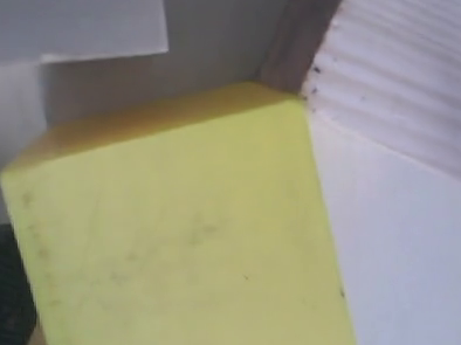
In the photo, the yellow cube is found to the left of the gripper.
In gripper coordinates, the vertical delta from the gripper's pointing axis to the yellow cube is 10 millimeters up.
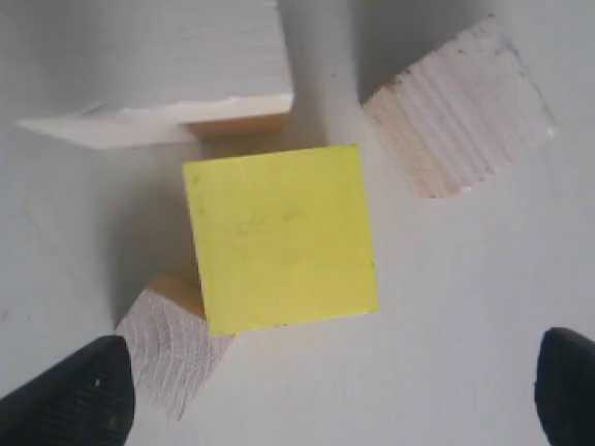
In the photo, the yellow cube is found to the left of the gripper.
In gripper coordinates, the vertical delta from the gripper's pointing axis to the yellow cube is 16 millimeters up.
